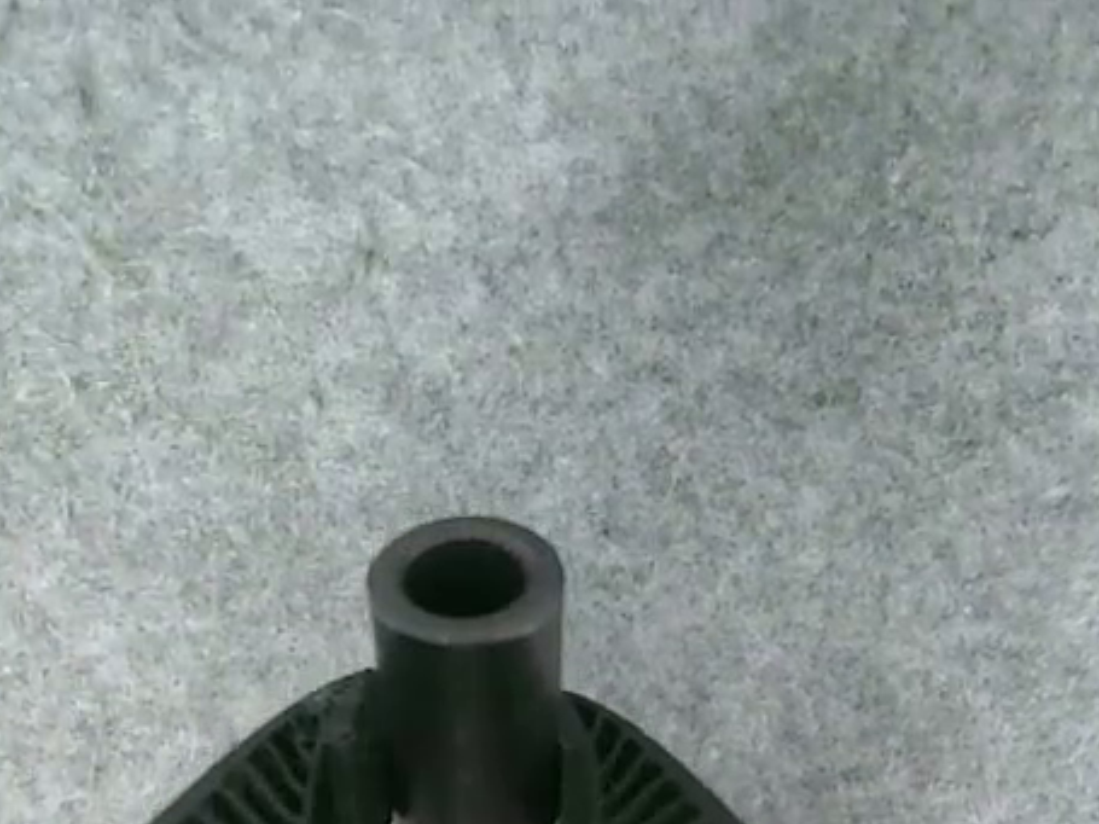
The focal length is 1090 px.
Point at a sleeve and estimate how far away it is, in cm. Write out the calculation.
Pixel: (464, 685)
Edges: (380, 697), (563, 697)
Size in the image = 563 − 380 = 183 px
Real size ≈ 2.0 cm
Depth = focal length × real size ÷ size in the image = 1090 × 2.0 ÷ 183 = 11.9 cm
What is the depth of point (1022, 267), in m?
0.245
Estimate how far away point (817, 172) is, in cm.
24.3
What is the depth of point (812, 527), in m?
0.252
